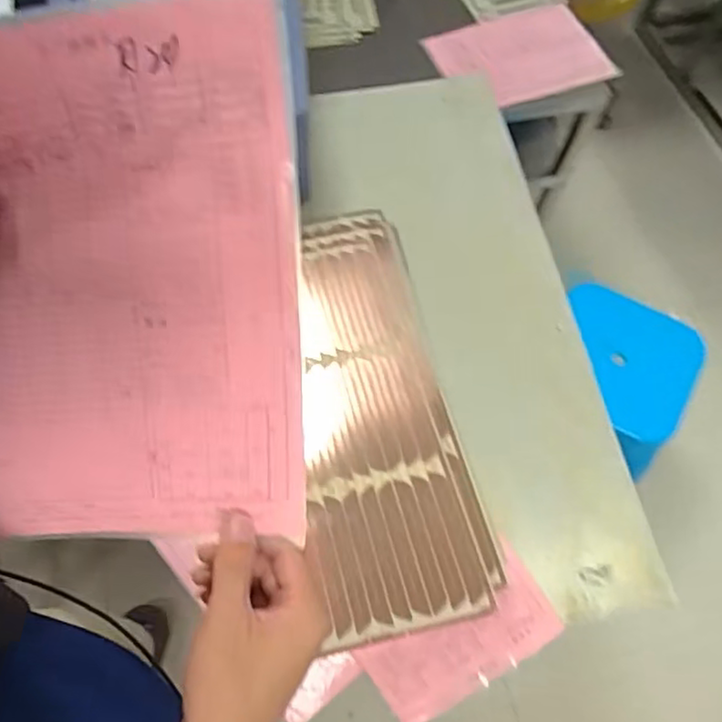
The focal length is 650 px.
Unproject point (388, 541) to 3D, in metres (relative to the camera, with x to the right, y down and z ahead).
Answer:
(0.029, 0.193, 0.692)

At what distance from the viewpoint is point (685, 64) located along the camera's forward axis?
8.088 feet

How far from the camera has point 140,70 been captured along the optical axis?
35.1cm

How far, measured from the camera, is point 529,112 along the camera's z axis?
4.168 feet

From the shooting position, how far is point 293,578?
1.176 ft

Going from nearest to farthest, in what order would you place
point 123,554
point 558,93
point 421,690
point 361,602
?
point 361,602 < point 421,690 < point 558,93 < point 123,554

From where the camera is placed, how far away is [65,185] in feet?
1.219

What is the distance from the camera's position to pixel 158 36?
0.342m

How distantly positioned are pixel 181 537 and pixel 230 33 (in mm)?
282

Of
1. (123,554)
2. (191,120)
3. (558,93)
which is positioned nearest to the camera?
(191,120)

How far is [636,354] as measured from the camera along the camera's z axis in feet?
4.170

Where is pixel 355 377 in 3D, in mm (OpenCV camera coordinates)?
(-8, 22, 797)

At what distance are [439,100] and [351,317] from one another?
0.495 metres

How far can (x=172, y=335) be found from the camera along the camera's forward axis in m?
0.380

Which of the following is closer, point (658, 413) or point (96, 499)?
point (96, 499)

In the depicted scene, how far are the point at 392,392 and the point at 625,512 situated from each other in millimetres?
315

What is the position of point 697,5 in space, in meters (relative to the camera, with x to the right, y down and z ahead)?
(1.147, -1.214, 2.430)

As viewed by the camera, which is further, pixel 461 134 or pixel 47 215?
pixel 461 134

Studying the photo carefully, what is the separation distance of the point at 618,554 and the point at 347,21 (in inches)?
42.26

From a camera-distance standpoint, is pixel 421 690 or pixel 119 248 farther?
pixel 421 690

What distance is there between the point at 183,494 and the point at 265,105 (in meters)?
0.228

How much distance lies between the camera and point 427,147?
111.8cm

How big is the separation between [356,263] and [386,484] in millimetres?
310
